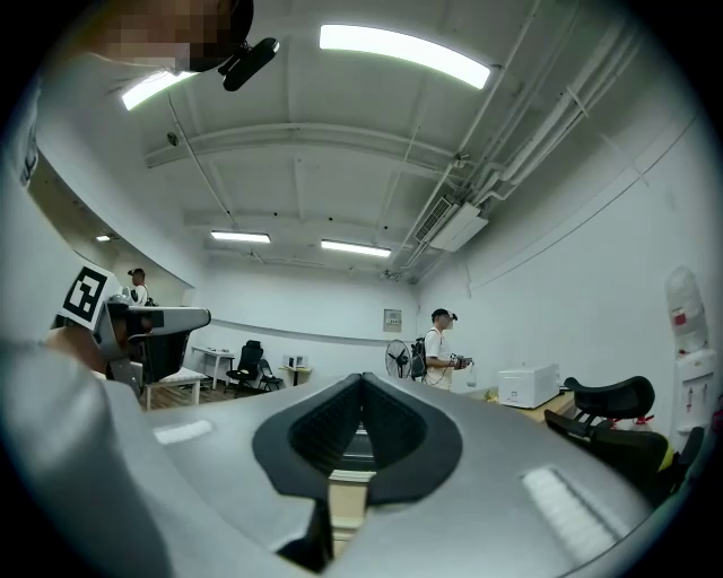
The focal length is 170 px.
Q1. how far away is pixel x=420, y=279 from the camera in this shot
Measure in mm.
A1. 4370

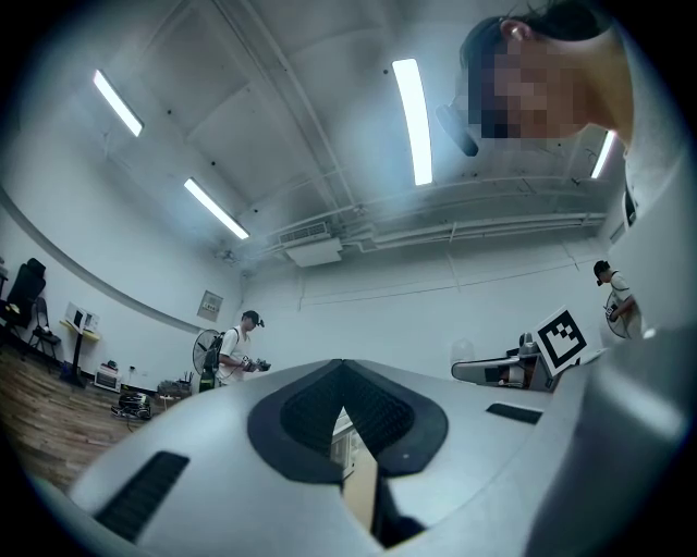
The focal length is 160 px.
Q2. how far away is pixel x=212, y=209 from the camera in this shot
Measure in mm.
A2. 1850

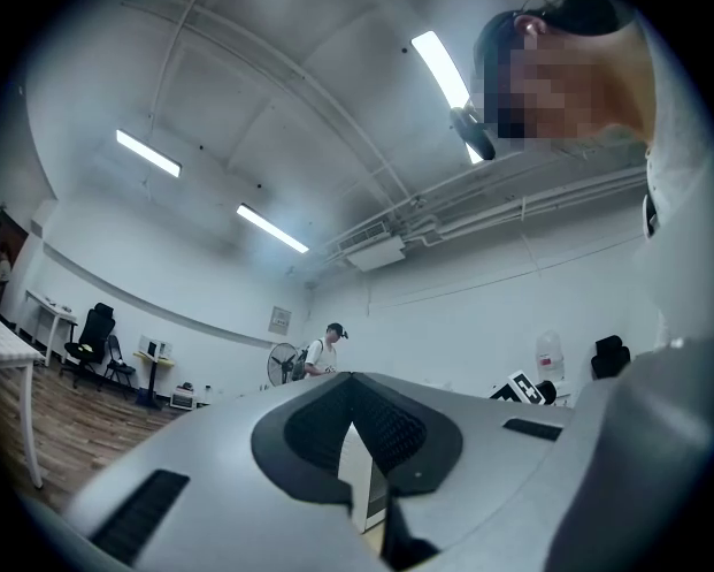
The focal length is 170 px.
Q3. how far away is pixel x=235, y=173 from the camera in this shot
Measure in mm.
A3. 2041

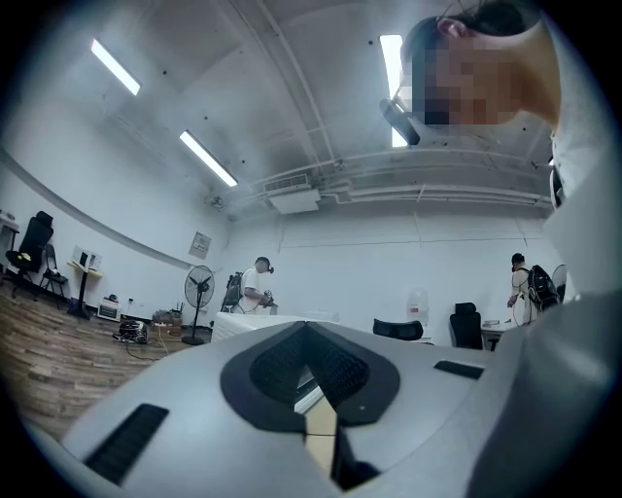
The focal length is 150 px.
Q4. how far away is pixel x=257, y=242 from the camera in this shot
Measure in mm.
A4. 3418

